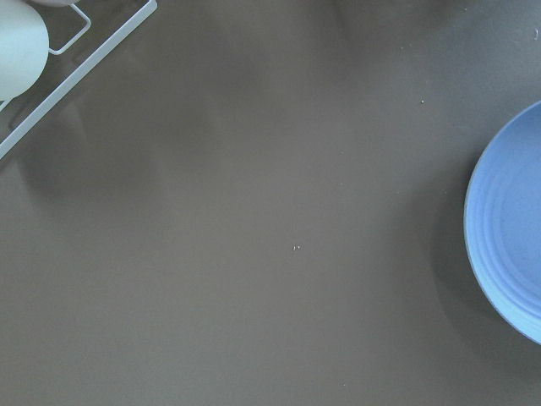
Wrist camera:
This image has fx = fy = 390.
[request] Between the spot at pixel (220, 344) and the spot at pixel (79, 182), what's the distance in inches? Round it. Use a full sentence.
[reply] The distance of the spot at pixel (220, 344) from the spot at pixel (79, 182) is about 8 in.
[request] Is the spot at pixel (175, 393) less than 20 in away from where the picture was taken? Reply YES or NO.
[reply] YES
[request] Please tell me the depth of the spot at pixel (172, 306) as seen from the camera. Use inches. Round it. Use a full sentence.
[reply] The spot at pixel (172, 306) is at a depth of 14 in.
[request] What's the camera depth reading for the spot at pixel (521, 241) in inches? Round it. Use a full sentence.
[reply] The depth at the spot at pixel (521, 241) is 14 in.
